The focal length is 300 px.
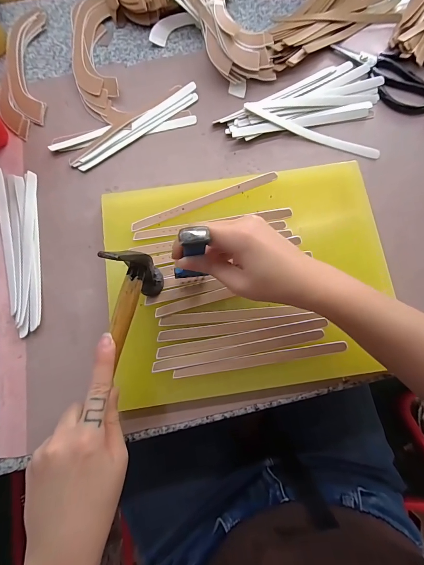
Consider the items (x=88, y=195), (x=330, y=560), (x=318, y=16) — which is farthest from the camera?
(x=318, y=16)

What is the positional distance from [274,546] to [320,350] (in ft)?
0.748

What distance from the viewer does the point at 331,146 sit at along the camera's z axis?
0.436 metres

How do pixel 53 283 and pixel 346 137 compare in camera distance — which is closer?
pixel 53 283

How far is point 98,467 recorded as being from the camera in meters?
0.244

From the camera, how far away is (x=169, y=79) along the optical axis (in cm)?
44.9

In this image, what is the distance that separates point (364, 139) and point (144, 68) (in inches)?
13.38

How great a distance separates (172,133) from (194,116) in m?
0.041

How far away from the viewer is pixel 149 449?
0.522 meters

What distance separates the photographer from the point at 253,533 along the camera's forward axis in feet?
1.200

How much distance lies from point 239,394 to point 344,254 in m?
0.216

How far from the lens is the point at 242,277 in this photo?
0.264 m

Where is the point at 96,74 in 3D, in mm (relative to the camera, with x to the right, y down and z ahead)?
(-169, -305, 443)

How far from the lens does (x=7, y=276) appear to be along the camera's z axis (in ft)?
1.269

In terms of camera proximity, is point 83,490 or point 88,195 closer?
point 83,490

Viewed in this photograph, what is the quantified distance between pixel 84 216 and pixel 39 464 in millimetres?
292

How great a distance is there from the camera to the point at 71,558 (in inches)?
8.74

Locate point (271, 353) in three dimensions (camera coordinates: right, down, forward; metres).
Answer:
(0.071, 0.085, 0.359)

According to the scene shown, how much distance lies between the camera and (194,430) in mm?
534

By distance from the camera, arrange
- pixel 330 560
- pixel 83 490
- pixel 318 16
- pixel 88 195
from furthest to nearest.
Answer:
pixel 318 16 → pixel 88 195 → pixel 330 560 → pixel 83 490

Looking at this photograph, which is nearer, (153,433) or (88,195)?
(153,433)

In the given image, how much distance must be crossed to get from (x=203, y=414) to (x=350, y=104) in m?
0.474

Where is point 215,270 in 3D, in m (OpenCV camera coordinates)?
(0.003, -0.011, 0.281)
